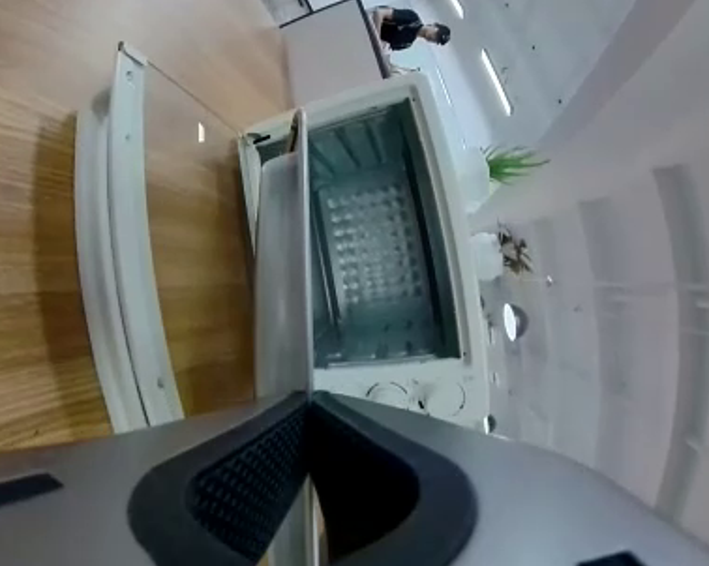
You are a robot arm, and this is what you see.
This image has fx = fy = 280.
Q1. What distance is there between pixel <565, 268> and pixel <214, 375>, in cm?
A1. About 503.0 centimeters, straight-line.

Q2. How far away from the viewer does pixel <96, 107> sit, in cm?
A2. Maybe 14.2 centimeters.

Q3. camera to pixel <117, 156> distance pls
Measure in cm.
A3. I'd say 12.8 centimeters.

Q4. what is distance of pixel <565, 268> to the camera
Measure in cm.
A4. That's 395.9 centimeters.

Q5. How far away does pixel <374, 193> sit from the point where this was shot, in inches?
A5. Its depth is about 21.5 inches.

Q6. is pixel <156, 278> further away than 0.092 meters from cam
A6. yes

